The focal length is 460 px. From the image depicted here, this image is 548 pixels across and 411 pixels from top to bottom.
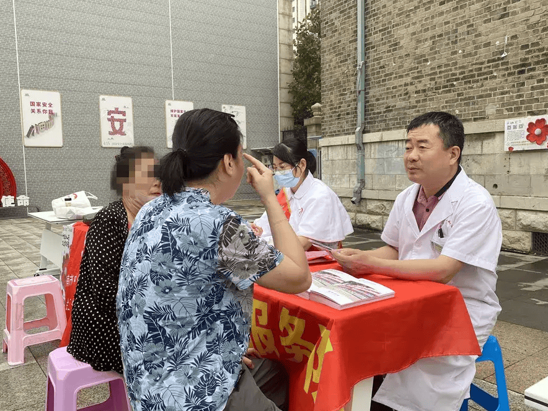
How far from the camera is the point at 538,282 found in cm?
525

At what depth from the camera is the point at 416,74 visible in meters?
8.28

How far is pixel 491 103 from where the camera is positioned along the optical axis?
23.3ft

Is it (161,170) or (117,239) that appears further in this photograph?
(117,239)

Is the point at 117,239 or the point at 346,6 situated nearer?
the point at 117,239

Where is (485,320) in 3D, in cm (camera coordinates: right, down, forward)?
(98, 53, 210)

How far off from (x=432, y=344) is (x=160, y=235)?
1.26 m

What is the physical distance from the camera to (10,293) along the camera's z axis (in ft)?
11.7

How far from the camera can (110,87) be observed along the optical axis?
1550 centimetres

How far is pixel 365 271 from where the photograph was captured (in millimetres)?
2163

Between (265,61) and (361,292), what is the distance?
59.5 feet

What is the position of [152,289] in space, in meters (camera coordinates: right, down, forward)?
(-0.34, 0.23, 1.27)

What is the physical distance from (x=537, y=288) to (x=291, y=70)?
16001mm

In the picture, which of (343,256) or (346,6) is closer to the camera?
(343,256)

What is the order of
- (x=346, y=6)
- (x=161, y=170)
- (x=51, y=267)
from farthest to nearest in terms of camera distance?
(x=346, y=6) → (x=51, y=267) → (x=161, y=170)

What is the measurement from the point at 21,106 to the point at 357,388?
49.7 ft

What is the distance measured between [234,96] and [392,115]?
10324 mm

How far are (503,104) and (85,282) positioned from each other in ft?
22.1

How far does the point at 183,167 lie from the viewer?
1382 millimetres

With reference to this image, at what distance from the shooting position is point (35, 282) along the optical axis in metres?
3.63

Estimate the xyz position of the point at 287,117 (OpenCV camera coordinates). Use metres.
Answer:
(0.57, -3.76, 19.61)

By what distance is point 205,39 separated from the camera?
1723 centimetres

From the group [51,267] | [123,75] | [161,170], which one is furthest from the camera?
[123,75]
